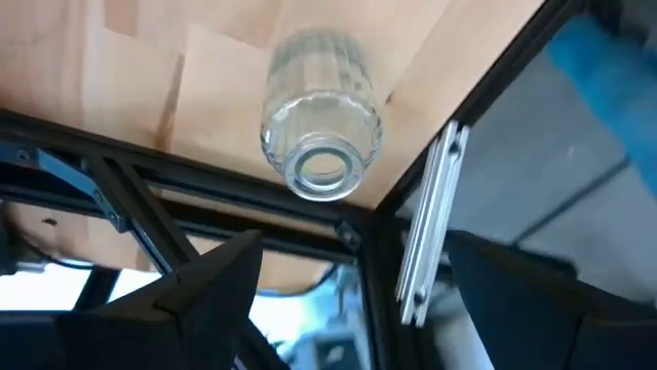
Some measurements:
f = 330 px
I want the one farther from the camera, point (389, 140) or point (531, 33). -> Point (389, 140).
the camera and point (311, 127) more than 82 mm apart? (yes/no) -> Yes.
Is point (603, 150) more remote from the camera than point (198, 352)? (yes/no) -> Yes.
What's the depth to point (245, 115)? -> 237 mm.
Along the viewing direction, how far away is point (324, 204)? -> 296 mm.
